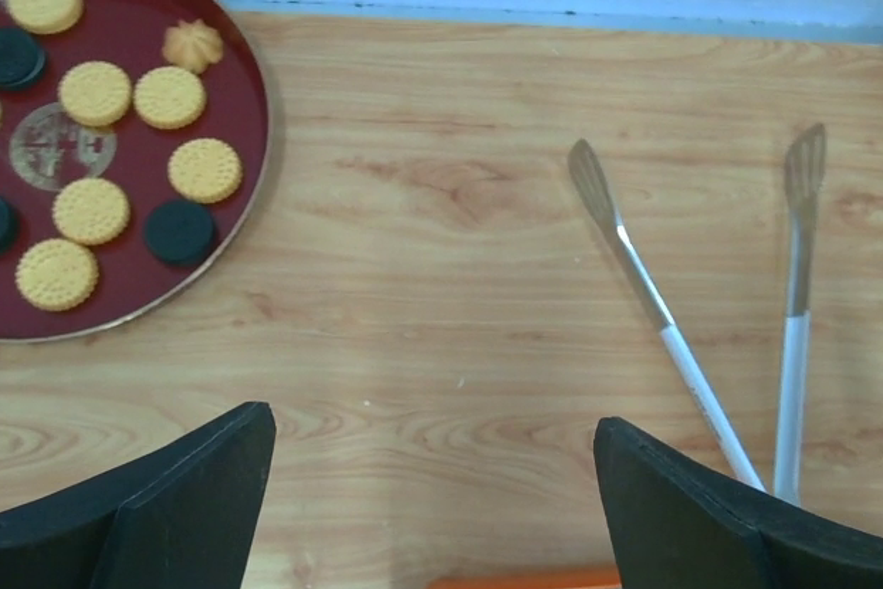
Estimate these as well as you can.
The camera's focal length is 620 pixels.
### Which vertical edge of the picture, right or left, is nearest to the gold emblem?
Left

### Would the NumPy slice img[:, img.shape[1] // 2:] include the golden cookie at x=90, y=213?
No

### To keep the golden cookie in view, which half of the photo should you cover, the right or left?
Right

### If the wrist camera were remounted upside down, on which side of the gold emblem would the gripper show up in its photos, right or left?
Left

